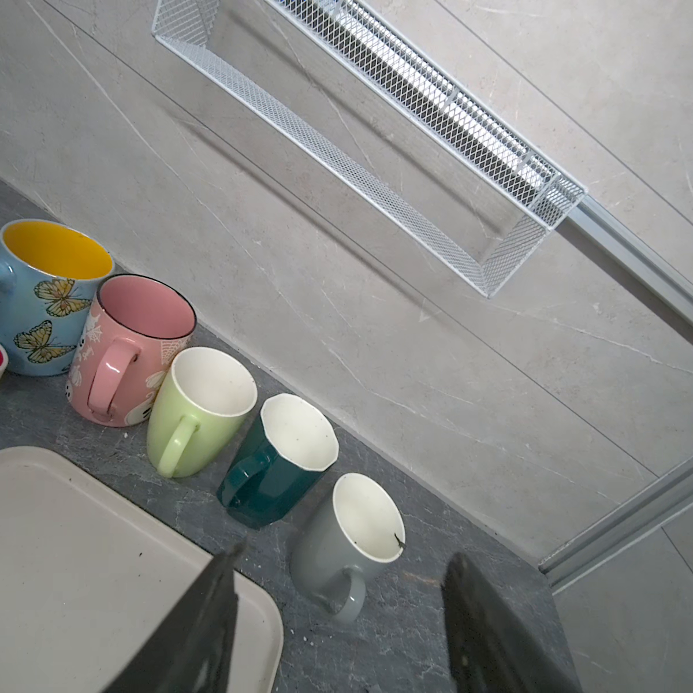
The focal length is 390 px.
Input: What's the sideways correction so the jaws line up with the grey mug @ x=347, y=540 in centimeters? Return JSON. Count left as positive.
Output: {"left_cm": 0.1}
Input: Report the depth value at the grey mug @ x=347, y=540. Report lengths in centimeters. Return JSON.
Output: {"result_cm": 32.4}
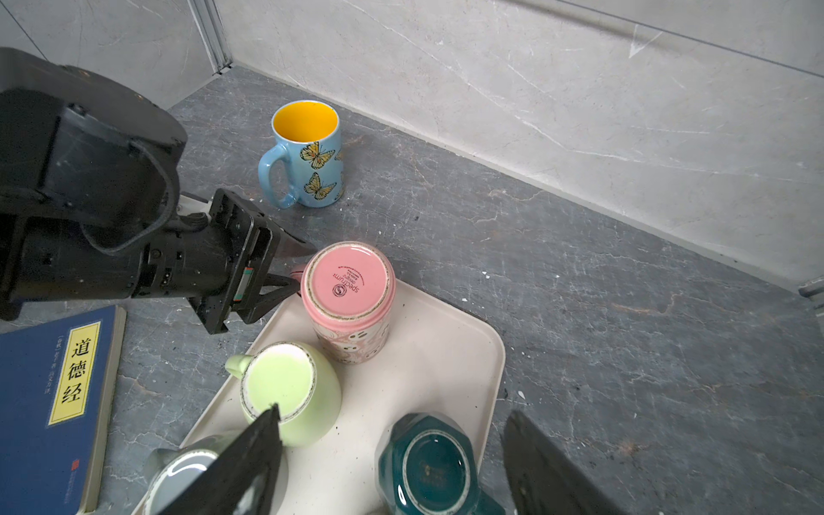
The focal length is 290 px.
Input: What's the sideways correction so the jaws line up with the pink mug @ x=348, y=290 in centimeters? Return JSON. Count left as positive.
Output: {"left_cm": 4.4}
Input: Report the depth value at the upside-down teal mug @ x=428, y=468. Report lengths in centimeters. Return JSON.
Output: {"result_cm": 19.8}
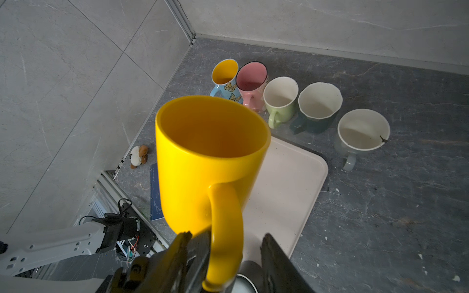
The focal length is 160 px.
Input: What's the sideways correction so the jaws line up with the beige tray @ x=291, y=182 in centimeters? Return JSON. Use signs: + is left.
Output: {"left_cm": -17.0}
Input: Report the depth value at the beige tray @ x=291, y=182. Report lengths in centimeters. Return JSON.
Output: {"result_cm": 43.0}
